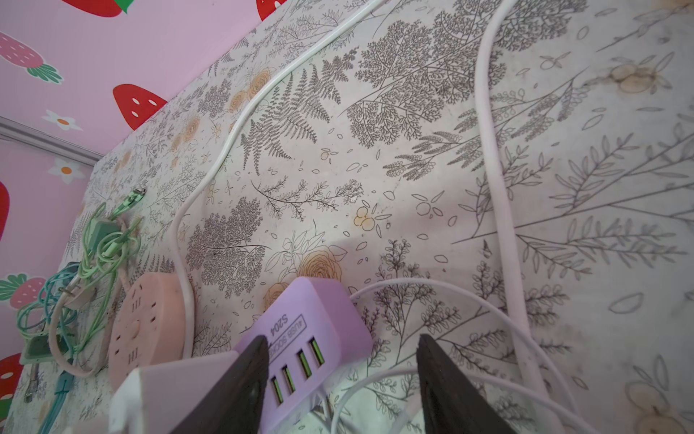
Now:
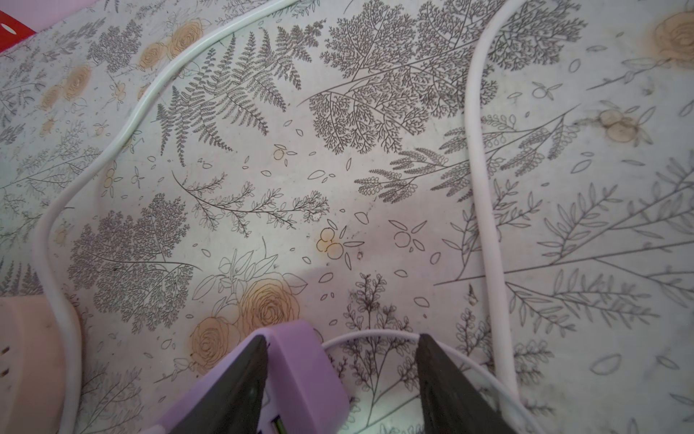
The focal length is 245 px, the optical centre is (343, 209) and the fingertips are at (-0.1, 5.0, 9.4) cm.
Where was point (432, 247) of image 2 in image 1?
[449, 212]
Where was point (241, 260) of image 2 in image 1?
[298, 239]
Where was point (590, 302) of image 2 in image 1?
[606, 245]
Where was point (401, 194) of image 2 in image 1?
[421, 172]
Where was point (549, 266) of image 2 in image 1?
[561, 217]
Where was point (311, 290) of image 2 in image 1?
[349, 257]
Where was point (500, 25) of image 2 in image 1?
[505, 14]
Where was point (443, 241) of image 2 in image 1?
[459, 206]
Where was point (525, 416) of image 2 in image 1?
[539, 353]
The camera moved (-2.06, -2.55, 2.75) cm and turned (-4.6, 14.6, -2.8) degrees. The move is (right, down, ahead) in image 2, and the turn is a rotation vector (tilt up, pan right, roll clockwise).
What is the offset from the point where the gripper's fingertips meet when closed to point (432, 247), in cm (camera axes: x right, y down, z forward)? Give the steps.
In image 1: (449, 212)
Lens distortion: small
With the camera's turn undone = (449, 212) rotated by (4.6, -14.6, 2.8) degrees = (381, 196)
Shift in x = 381 - 432 = -51 px
Pixels from centre = 381 - 343 = 38 px
Depth = (focal length * move right - pixels from centre * move ahead) / shift = (245 * (-2.06) - 38 * 2.75) / (-51) = (-504.7 - 104.5) / (-51) = -609.2 / (-51) = 11.9 cm
Right of the camera = (x - centre x) * depth / focal length = (432 - 343) * 11.9 / 245 = 4.3 cm
Down from the camera = (y - centre y) * depth / focal length = (247 - 209) * 11.9 / 245 = 1.8 cm
From the fingertips = (right, down, depth) - fingertips = (4.3, 1.8, 11.9) - (-0.1, 5.0, 9.4) = (4.4, -3.2, 2.5) cm
Between the fingers? no
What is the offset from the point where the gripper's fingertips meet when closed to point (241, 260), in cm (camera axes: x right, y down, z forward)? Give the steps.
In image 1: (298, 239)
Lens distortion: small
With the camera's turn undone = (298, 239) rotated by (4.6, -14.6, 2.8) degrees = (228, 217)
Shift in y = 217 - 260 = -43 px
Pixels from centre = 217 - 209 = 8 px
Depth = (focal length * move down - pixels from centre * move ahead) / shift = (245 * (-2.55) - 8 * 2.75) / (-43) = (-624.75 - 22) / (-43) = -646.75 / (-43) = 15.0 cm
Right of the camera ~ -6.2 cm
Down from the camera ~ 2.9 cm
From the fingertips = (right, down, depth) - fingertips = (-6.2, 2.9, 15.0) - (-0.1, 5.0, 9.4) = (-6.1, -2.1, 5.6) cm
Between the fingers? no
